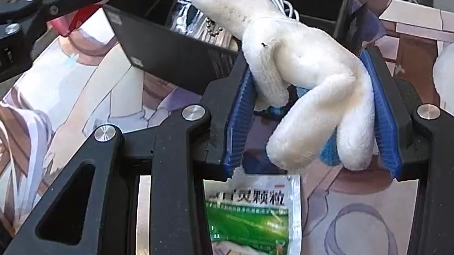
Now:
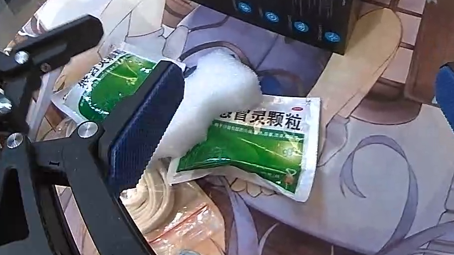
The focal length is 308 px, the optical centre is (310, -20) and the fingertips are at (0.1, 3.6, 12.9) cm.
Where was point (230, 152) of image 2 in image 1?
[223, 229]
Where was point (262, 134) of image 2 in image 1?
[250, 211]
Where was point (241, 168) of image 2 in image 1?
[234, 242]
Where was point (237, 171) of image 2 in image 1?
[230, 244]
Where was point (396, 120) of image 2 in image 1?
[372, 189]
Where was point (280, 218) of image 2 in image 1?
out of view
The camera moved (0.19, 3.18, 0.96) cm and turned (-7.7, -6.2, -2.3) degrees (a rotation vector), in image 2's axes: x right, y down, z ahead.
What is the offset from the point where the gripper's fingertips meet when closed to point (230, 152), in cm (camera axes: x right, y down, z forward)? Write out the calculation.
Match in image 1: (223, 229)
Lens distortion: too large to triangulate
Estimated depth ≈ 14.1 cm
Right of the camera ≈ -4.2 cm
Down from the camera ≈ 9.1 cm
Offset = (right, down, depth) − fingertips = (-4.2, 9.1, 14.1) − (0.1, 3.6, 12.9) = (-4.3, 5.5, 1.2) cm
Would the fingertips close on that exact spot? no
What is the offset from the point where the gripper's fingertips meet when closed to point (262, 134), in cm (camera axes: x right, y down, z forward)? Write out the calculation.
Match in image 1: (250, 211)
Lens distortion: too large to triangulate
Estimated depth ≈ 15.8 cm
Right of the camera ≈ -2.7 cm
Down from the camera ≈ 8.8 cm
Offset = (right, down, depth) − fingertips = (-2.7, 8.8, 15.8) − (0.1, 3.6, 12.9) = (-2.8, 5.2, 2.9) cm
Would the fingertips close on that exact spot? no
